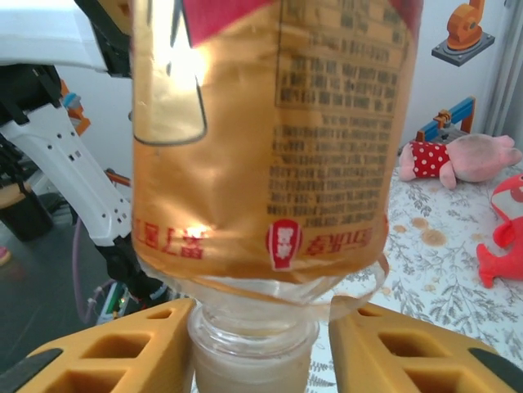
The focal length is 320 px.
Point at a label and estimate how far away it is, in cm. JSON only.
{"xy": [270, 123], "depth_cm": 5.2}
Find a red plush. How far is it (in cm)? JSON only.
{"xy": [502, 238], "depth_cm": 48.7}
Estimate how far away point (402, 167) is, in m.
0.674
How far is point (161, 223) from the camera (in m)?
0.062
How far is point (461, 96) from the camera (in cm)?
72.3
